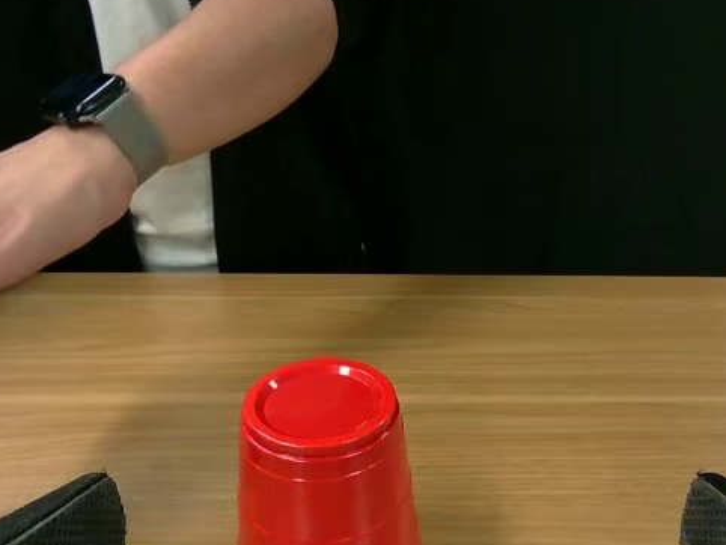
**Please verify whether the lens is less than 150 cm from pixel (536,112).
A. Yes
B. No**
A

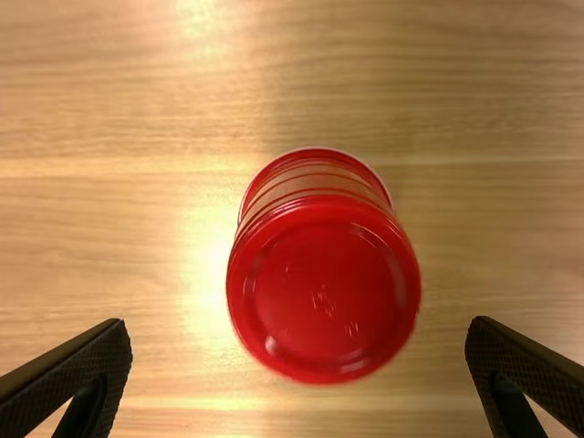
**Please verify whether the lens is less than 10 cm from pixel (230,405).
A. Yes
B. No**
B

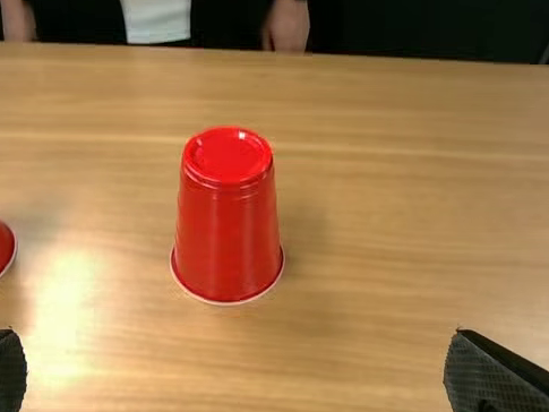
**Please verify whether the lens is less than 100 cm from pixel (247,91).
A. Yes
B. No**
A

